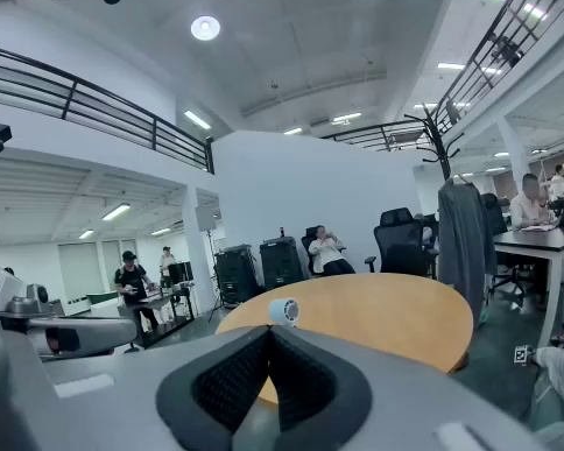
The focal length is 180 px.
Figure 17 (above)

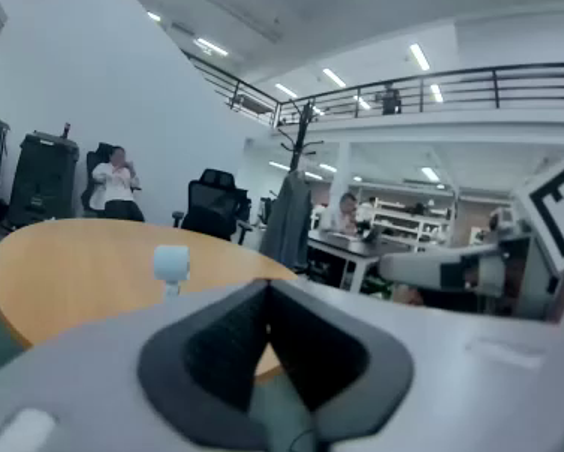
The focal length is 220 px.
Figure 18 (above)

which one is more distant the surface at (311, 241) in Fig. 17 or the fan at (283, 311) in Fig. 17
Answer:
the surface at (311, 241) in Fig. 17
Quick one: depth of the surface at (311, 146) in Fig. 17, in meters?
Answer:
2.72 m
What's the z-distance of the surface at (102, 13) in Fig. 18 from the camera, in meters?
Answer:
1.24 m
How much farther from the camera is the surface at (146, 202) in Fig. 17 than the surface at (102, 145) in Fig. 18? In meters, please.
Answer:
1.38 m
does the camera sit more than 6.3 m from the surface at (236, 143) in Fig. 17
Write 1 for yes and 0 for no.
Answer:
0
